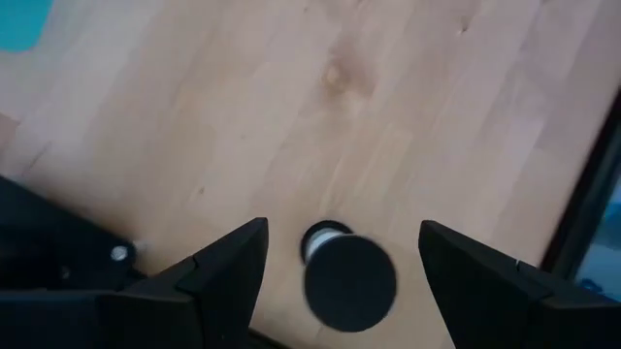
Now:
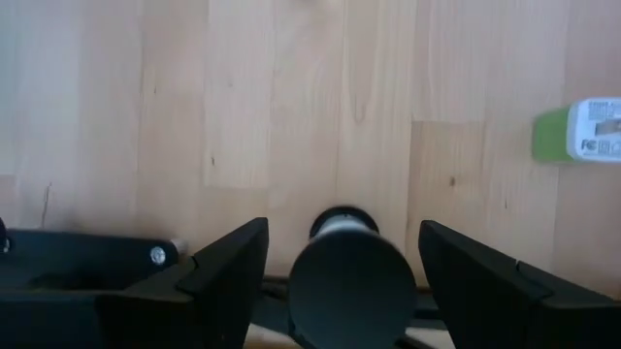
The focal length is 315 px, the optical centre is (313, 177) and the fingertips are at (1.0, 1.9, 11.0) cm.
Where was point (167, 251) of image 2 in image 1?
[129, 251]
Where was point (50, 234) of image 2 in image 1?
[19, 187]
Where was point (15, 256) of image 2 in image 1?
out of view
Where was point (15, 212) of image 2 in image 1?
[3, 153]
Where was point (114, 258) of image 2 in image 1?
[78, 239]
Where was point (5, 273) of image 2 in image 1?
out of view
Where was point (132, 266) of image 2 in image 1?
[92, 256]
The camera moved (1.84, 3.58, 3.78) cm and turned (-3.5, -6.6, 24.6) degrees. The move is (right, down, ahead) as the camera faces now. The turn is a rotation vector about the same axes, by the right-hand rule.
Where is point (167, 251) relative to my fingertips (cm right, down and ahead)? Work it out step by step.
Match in image 1: (129, 251)
Lens distortion: small
Without the rotation = (129, 251) rotated by (3.5, 6.6, -24.6) degrees = (216, 286)
Disparity in x = 216 − 167 = 49 px
Pixels from centre = 216 − 313 = -97 px
Depth = (focal length × move right − pixels from centre × move ahead) / disparity = (315 × 1.84 − (-97) × 3.78) / 49 = (579.6 − (-366.66)) / 49 = 946.26 / 49 = 19.3 cm
Right of the camera = (x − centre x) × depth / focal length = (167 − 313) × 19.3 / 315 = -8.9 cm
Down from the camera = (y − centre y) × depth / focal length = (251 − 177) × 19.3 / 315 = 4.5 cm
From the fingertips = (right, down, depth) − fingertips = (-8.9, 4.5, 19.3) − (1.0, 1.9, 11.0) = (-9.9, 2.6, 8.3) cm
Between the fingers? no
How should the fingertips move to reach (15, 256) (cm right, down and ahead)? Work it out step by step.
Match in image 1: out of view, so can't triangulate
Estimated depth ≈ 20.4 cm
Right of the camera ≈ -19.6 cm
Down from the camera ≈ 5.2 cm
From the fingertips = (right, down, depth) − fingertips = (-19.6, 5.2, 20.4) − (1.0, 1.9, 11.0) = (-20.6, 3.3, 9.4) cm
Between the fingers? no
